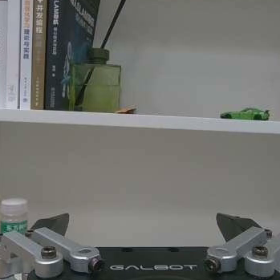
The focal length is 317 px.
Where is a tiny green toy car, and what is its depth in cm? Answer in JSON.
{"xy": [245, 113], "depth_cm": 54.4}
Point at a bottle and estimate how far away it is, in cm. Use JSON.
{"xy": [14, 216], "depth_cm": 48.2}
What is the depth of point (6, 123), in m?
0.661
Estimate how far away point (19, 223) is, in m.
0.486
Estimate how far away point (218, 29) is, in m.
0.682
